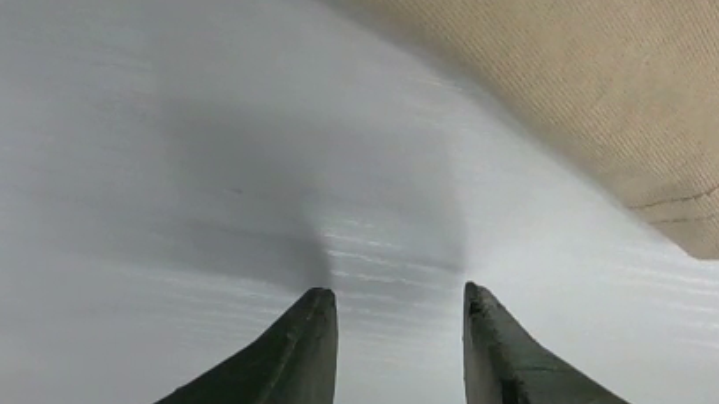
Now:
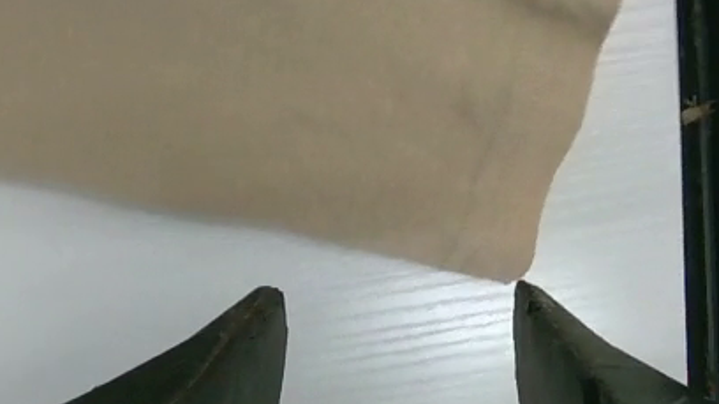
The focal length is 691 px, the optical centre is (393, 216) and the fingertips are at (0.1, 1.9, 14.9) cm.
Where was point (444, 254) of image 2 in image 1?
[655, 200]
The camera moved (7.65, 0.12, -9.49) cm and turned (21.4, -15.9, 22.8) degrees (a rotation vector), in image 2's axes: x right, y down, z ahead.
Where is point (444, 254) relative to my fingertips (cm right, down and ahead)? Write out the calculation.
In image 1: (655, 200)
Lens distortion: small
Corrected for the turn = (655, 200) rotated by (-21.4, 15.9, -22.8) degrees = (941, 313)
Parallax in x = 941 − 444 = 497 px
Pixels from centre = 941 − 393 = 548 px
Depth = (focal length × move right − pixels from centre × move ahead) ÷ parallax = (691 × 7.65 − 548 × (-9.49)) ÷ 497 = (5286.15 − (-5200.52)) ÷ 497 = 10486.67 ÷ 497 = 21.1 cm
Right of the camera = (x − centre x) × depth ÷ focal length = (444 − 393) × 21.1 ÷ 691 = 1.6 cm
Down from the camera = (y − centre y) × depth ÷ focal length = (254 − 216) × 21.1 ÷ 691 = 1.2 cm
From the fingertips = (right, down, depth) − fingertips = (1.6, 1.2, 21.1) − (0.1, 1.9, 14.9) = (1.5, -0.7, 6.2) cm
If I closed now, would that point be between the fingertips? no
